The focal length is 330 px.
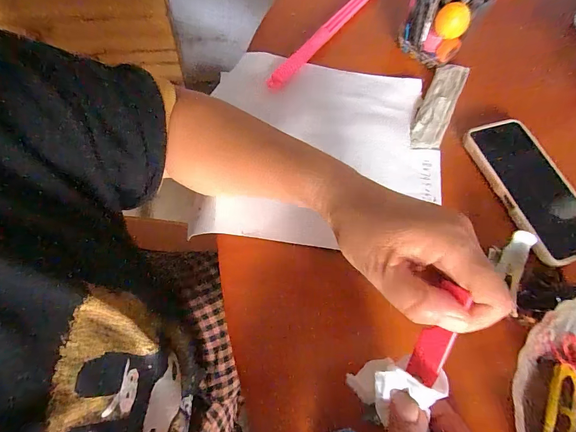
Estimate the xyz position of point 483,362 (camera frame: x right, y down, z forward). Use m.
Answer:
(0.175, 0.131, 0.296)

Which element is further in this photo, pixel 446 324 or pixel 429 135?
pixel 429 135

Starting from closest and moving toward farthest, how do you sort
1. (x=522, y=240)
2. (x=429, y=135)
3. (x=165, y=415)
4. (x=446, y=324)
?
(x=446, y=324) < (x=522, y=240) < (x=165, y=415) < (x=429, y=135)

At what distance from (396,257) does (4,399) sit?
0.805 ft

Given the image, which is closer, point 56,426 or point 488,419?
point 56,426

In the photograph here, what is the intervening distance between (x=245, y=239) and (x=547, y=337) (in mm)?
288

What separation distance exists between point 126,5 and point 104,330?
105.4cm

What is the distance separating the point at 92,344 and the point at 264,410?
0.497 ft

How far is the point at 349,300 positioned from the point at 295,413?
0.358 ft

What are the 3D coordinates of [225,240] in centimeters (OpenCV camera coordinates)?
(-6.3, 2.5, 33.3)

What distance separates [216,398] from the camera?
457mm

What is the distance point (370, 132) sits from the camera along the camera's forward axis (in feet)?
1.314

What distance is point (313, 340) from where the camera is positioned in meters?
0.318

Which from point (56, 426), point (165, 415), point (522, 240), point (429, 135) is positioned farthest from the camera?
point (429, 135)

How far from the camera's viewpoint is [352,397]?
0.940 ft

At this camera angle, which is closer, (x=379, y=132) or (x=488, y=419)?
(x=488, y=419)

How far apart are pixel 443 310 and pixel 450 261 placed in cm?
2.6

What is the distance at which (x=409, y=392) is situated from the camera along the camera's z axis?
0.194 m

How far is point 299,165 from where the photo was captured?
249 mm

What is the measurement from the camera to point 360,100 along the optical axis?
1.360ft

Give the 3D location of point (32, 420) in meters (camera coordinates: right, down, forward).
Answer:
(-0.157, 0.125, 0.203)

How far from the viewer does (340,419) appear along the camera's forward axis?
276 millimetres

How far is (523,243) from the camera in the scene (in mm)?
306
